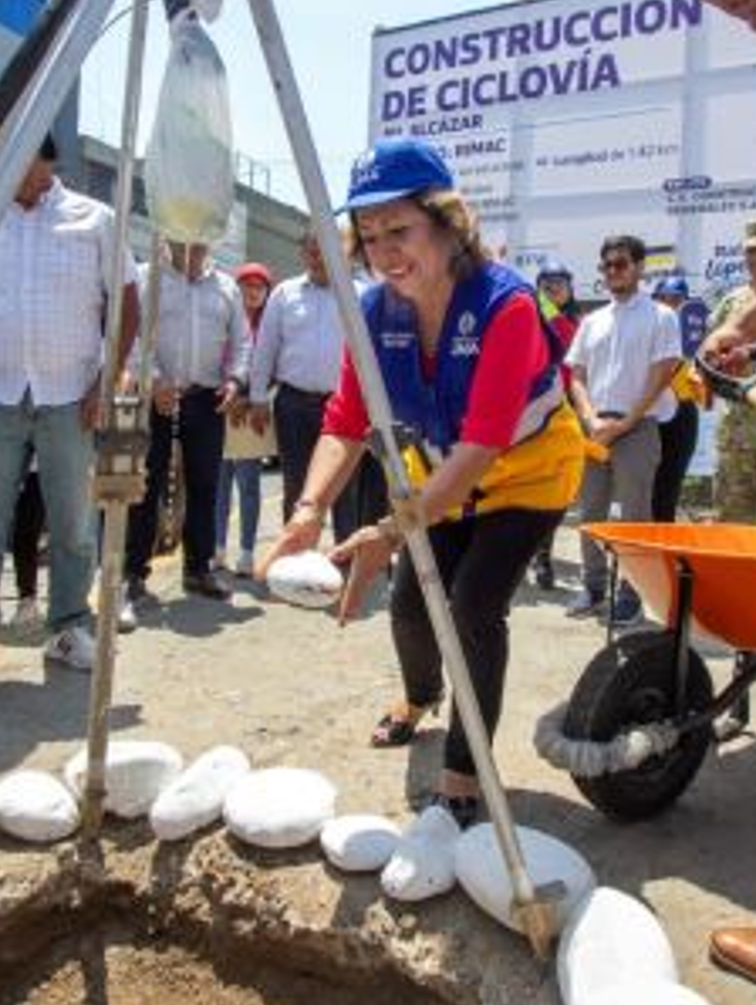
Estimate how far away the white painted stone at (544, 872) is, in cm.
206.1
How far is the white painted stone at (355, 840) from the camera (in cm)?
227.0
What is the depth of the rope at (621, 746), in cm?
239.6
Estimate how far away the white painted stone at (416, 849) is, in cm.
216.0
